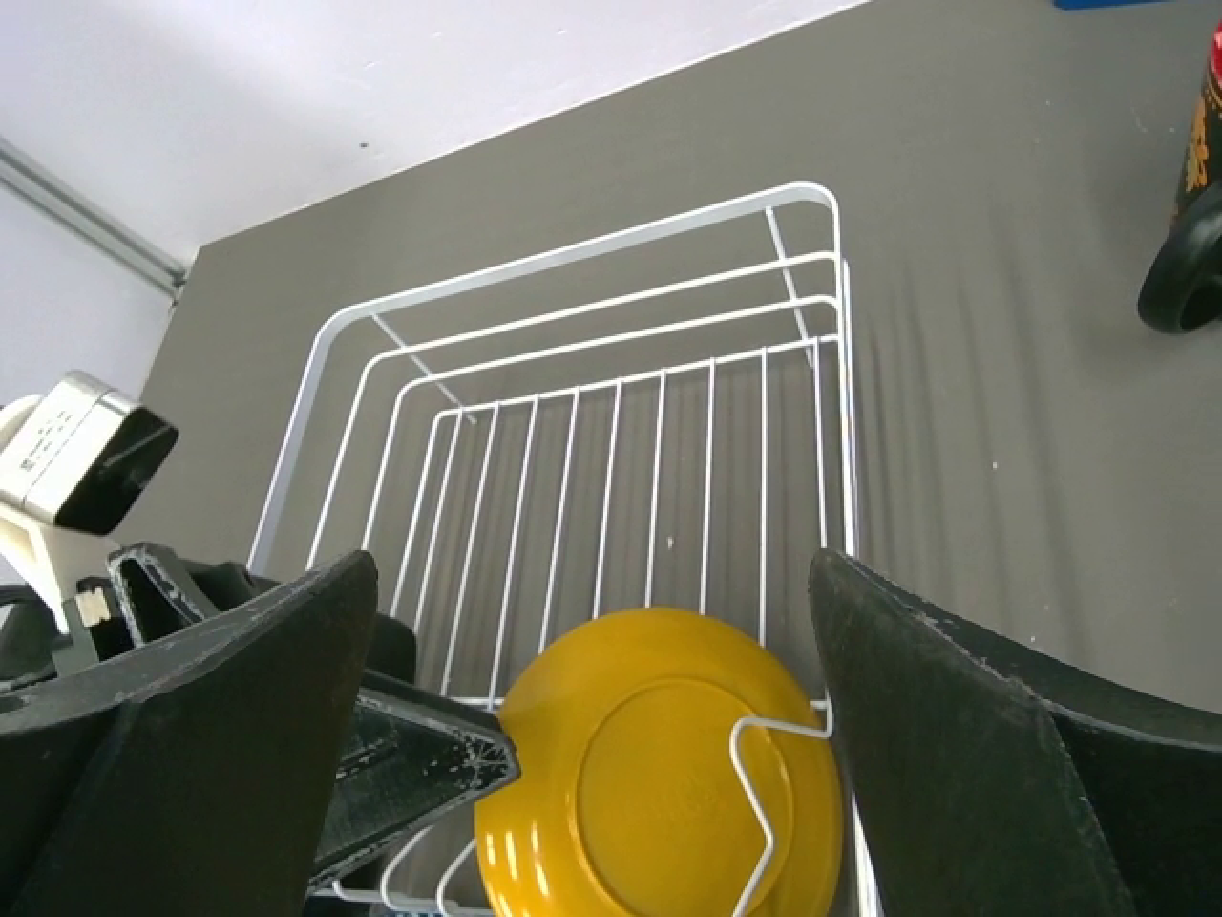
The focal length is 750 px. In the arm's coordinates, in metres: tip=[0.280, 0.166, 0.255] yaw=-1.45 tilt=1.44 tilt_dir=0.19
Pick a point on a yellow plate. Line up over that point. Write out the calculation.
Yellow plate: at (625, 820)
Going straight down, the gripper lands at: (813, 740)
Error right in the picture ≈ -0.058 m
Error up in the picture ≈ -0.031 m
Picture right, in the arm's axes = (cos(yaw), sin(yaw)) = (cos(-1.45), sin(-1.45)) = (0.121, -0.993)
Picture up, in the arm's axes = (-sin(yaw), cos(yaw)) = (0.993, 0.121)
Move = error right × picture right + error up × picture up = -0.058 × (0.121, -0.993) + (-0.031) × (0.993, 0.121) = (-0.038, 0.054) m
Target = tip + move = (0.280, 0.166) + (-0.038, 0.054) = (0.242, 0.220) m
Length of the move = √((-0.038)² + 0.054²) = 0.066 m
Lined up before the move (within 0.02 m)? 0.066 ≥ 0.02, so no
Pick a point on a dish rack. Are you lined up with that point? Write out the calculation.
Dish rack: at (569, 434)
Going straight down, the gripper lands at: (813, 740)
Error right in the picture ≈ -0.134 m
Error up in the picture ≈ 0.206 m
Picture right, in the arm's axes = (cos(yaw), sin(yaw)) = (cos(-1.45), sin(-1.45)) = (0.121, -0.993)
Picture up, in the arm's axes = (-sin(yaw), cos(yaw)) = (0.993, 0.121)
Move = error right × picture right + error up × picture up = -0.134 × (0.121, -0.993) + 0.206 × (0.993, 0.121) = (0.188, 0.158) m
Target = tip + move = (0.280, 0.166) + (0.188, 0.158) = (0.468, 0.324) m
Length of the move = √(0.188² + 0.158²) = 0.246 m
Lined up (within 0.02 m)? 0.246 ≥ 0.02, so no
